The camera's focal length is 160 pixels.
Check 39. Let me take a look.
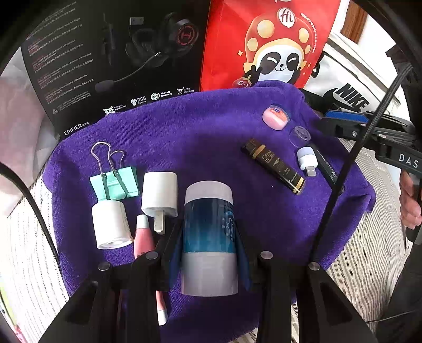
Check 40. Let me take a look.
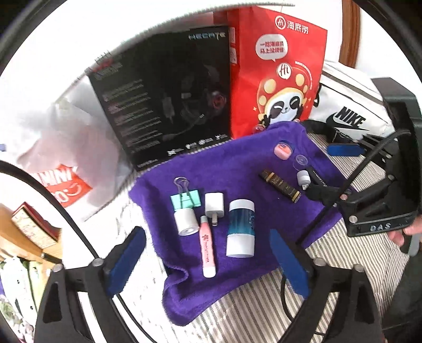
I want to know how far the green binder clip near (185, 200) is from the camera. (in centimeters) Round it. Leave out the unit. 24
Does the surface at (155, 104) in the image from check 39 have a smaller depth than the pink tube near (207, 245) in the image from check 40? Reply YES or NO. YES
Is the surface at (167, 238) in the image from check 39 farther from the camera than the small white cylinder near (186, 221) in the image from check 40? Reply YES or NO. NO
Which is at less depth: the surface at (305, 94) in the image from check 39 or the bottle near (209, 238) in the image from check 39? bottle near (209, 238) in the image from check 39
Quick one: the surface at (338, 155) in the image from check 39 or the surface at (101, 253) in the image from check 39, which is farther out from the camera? surface at (338, 155) in the image from check 39
